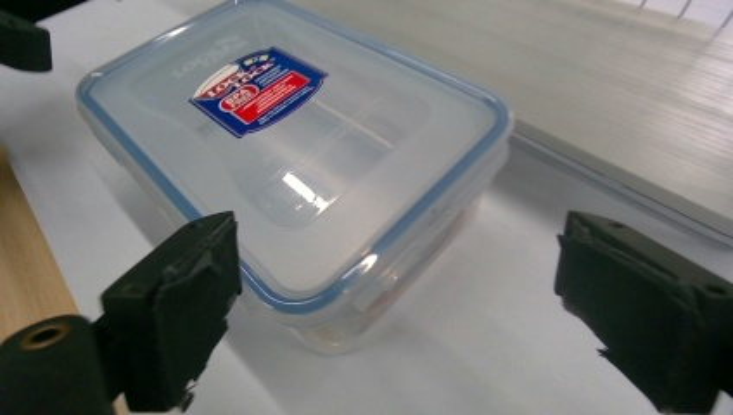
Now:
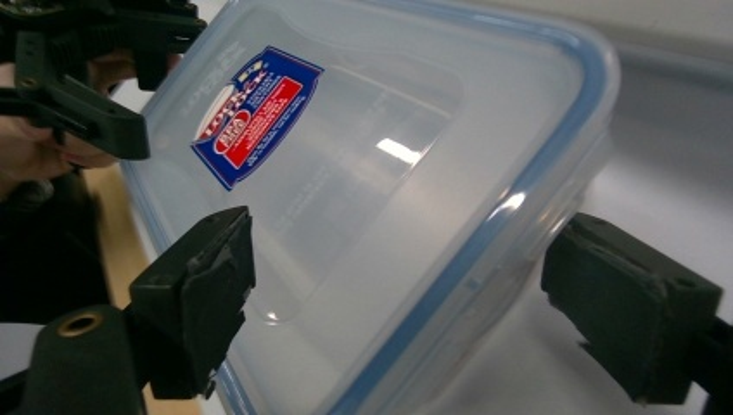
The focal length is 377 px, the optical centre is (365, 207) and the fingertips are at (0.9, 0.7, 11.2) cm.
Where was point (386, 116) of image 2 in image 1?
[374, 116]
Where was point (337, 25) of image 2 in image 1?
[333, 50]
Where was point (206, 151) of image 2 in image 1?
[210, 107]
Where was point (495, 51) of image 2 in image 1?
[445, 97]
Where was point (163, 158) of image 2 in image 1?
[145, 104]
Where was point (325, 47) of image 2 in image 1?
[326, 60]
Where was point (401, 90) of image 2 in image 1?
[386, 102]
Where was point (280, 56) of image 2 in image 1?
[287, 56]
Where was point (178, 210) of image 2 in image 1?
[167, 148]
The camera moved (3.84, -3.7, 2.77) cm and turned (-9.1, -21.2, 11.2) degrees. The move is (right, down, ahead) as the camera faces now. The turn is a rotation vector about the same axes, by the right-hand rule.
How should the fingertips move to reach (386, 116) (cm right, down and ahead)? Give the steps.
Same point in image 1: (374, 116)
Lens distortion: small
Without the rotation = (374, 116) rotated by (9.1, 21.2, -11.2) degrees = (498, 25)
Parallax in x = 498 - 386 = 112 px
Pixels from centre = 498 - 365 = 133 px
Depth = (focal length · move right - pixels from centre · move ahead) / parallax = (377 · 3.84 - 133 · 2.77) / 112 = (1447.68 - 368.41) / 112 = 1079.27 / 112 = 9.6 cm
Right of the camera = (x - centre x) · depth / focal length = (386 - 365) · 9.6 / 377 = 0.5 cm
Down from the camera = (y - centre y) · depth / focal length = (116 - 207) · 9.6 / 377 = -2.3 cm
Offset = (right, down, depth) - fingertips = (0.5, -2.3, 9.6) - (0.9, 0.7, 11.2) = (-0.4, -3.0, -1.6) cm
Would closing now pinch that exact spot? no
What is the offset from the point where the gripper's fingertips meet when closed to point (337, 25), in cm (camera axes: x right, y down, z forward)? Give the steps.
Same point in image 1: (333, 50)
Lens distortion: small
Without the rotation = (333, 50) rotated by (9.1, 21.2, -11.2) degrees = (438, -35)
Parallax in x = 438 - 337 = 101 px
Pixels from centre = 438 - 365 = 73 px
Depth = (focal length · move right - pixels from centre · move ahead) / parallax = (377 · 3.84 - 73 · 2.77) / 101 = (1447.68 - 202.21) / 101 = 1245.47 / 101 = 12.3 cm
Right of the camera = (x - centre x) · depth / focal length = (337 - 365) · 12.3 / 377 = -0.9 cm
Down from the camera = (y - centre y) · depth / focal length = (25 - 207) · 12.3 / 377 = -5.9 cm
Offset = (right, down, depth) - fingertips = (-0.9, -5.9, 12.3) - (0.9, 0.7, 11.2) = (-1.8, -6.6, 1.1) cm
Would closing now pinch that exact spot? no
